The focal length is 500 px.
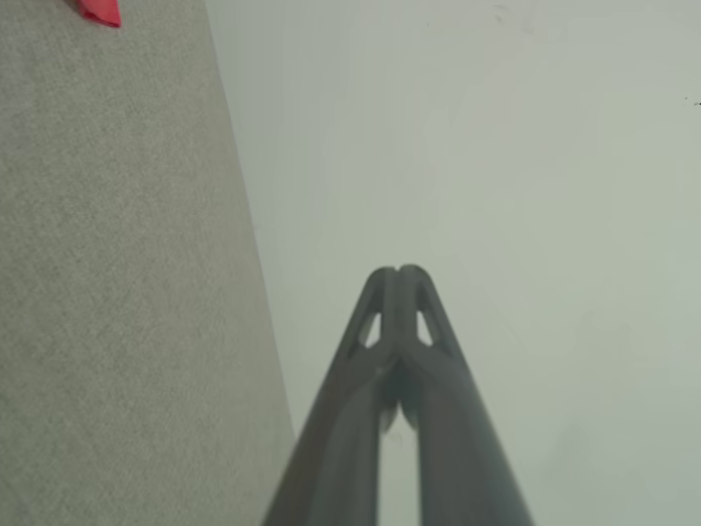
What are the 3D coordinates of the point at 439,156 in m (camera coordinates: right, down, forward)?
(0.106, -0.128, 0.584)

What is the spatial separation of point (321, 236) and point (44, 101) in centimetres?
47.7

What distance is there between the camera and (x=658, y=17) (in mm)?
477

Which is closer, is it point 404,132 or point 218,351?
point 218,351

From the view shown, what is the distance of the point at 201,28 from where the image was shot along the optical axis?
33.8 centimetres

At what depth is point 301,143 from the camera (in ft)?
1.996

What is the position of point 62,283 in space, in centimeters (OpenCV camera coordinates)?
(-11.3, 0.8, 20.9)

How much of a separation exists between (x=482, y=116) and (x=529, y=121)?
5.5cm

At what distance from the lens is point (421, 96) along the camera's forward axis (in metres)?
0.556

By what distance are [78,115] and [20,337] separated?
0.092 metres

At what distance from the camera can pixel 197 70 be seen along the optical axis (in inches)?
13.16

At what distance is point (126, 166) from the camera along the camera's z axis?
0.822ft

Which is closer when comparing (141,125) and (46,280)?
(46,280)

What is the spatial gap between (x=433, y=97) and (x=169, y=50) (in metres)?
0.333

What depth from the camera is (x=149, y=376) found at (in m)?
0.273

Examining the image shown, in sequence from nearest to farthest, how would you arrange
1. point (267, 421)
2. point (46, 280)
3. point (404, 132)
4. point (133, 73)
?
1. point (46, 280)
2. point (133, 73)
3. point (267, 421)
4. point (404, 132)

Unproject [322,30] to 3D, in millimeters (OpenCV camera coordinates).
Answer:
(-31, -253, 538)

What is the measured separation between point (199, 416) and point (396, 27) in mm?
428

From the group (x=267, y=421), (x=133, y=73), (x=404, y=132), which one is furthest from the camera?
(x=404, y=132)

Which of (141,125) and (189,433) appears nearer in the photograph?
(141,125)

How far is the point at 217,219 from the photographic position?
1.190ft

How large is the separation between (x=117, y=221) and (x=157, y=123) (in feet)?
0.219

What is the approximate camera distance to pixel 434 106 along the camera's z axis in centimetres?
55.9
